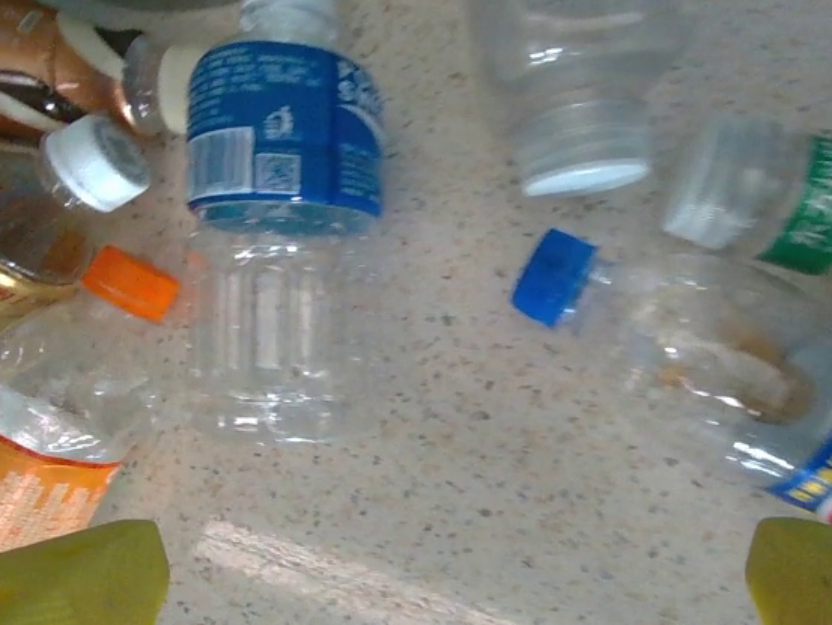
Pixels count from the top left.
what side of the green-labelled bottle at (820, 219) is the gripper on, horizontally speaking, in this image?
Options: left | right
left
Someone wants to drag the blue label to the green-labelled bottle at (820, 219). Do they drag it right or left in the picture?
Options: right | left
right
Which side of the gripper jaws is the crushed orange-labelled bottle at (23, 475) on in the image, right or left?
Options: left | right
left
With the green-labelled bottle at (820, 219) as the fixed target, is the crushed orange-labelled bottle at (23, 475) moved down or up in the image?
Options: up | down
up
To bring the green-labelled bottle at (820, 219) over to the blue label, does the robot need to move it down or up in the image?
Options: up | down
up
